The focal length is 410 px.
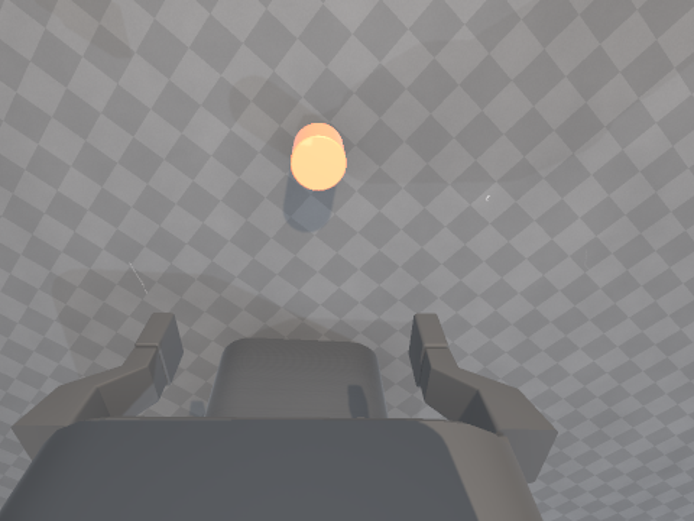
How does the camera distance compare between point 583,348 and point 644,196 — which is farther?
point 583,348

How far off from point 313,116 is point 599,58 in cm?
13.0

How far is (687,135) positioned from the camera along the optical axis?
21.1 centimetres

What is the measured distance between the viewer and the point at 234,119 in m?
0.19

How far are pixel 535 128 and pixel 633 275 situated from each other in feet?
0.38

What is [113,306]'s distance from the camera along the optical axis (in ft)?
0.78

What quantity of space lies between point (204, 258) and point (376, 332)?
4.58 inches

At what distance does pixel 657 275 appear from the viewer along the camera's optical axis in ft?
0.83

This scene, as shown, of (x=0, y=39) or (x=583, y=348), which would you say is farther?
(x=583, y=348)

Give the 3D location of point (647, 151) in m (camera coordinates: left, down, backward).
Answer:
(-0.147, -0.054, -0.214)

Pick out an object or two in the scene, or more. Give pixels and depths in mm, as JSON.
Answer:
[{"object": "cylinder", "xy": [318, 157], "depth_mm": 176}]

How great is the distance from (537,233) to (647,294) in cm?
8.8

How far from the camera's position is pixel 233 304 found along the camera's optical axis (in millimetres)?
244

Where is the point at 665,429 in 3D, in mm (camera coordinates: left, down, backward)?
(-240, 128, -328)

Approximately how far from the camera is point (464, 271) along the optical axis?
243 mm

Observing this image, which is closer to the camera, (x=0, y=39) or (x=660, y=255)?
(x=0, y=39)

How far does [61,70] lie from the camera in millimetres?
173

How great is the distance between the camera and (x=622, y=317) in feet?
0.88
